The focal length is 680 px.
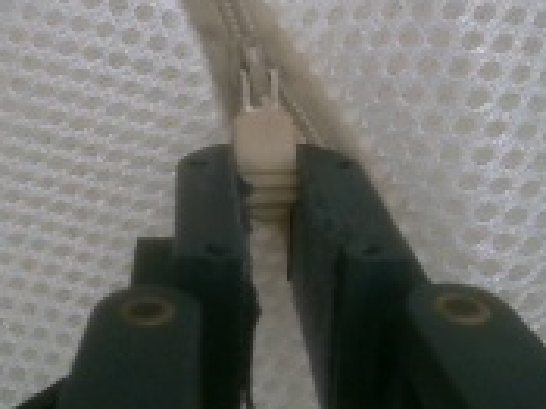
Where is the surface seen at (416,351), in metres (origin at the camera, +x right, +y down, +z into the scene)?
(0.014, 0.014, 0.070)

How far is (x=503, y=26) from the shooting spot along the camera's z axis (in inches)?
5.06

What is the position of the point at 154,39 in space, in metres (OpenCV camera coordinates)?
(-0.017, -0.024, 0.097)

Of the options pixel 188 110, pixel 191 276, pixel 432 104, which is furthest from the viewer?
pixel 432 104

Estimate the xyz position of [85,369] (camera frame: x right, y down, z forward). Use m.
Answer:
(-0.017, 0.015, 0.061)

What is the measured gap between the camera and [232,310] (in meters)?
0.076

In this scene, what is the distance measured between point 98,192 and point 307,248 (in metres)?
0.036

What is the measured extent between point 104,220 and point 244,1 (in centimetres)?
4.1

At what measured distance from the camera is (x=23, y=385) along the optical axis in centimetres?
11.2

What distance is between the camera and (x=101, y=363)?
6.2cm

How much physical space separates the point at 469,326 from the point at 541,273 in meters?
0.062

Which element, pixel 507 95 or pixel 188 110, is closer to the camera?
pixel 188 110

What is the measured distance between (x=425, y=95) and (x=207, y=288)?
0.234 feet

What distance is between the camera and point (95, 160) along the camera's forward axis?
0.339ft

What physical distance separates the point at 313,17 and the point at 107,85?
35 mm

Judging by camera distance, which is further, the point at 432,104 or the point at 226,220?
the point at 432,104

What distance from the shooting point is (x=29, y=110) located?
99mm

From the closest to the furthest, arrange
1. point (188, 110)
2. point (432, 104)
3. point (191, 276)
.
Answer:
point (191, 276)
point (188, 110)
point (432, 104)

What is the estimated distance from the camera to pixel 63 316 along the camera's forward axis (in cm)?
11.1

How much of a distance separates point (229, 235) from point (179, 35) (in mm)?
35

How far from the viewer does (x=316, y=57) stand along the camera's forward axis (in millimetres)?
111

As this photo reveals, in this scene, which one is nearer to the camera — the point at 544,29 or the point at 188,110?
the point at 188,110

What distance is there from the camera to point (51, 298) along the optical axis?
4.32 inches
